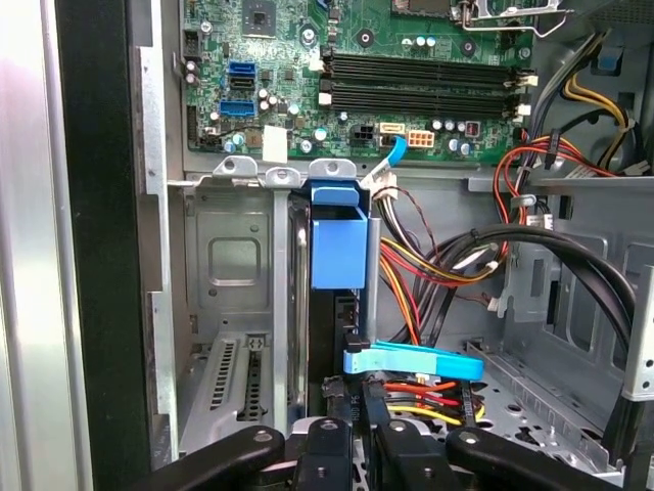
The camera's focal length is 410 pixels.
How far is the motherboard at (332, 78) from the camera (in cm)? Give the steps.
Real size ~ 23.5 cm
Endpoints: (185, 76), (532, 83)
Size in the image = sqrt((532 - 185)**2 + (83 - 76)**2) = 347 px
Distance = focal length * real size / size in the image = 410 * 23.5 / 347 = 27.8 cm
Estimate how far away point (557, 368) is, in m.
0.271
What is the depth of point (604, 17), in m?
0.264
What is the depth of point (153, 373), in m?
0.137
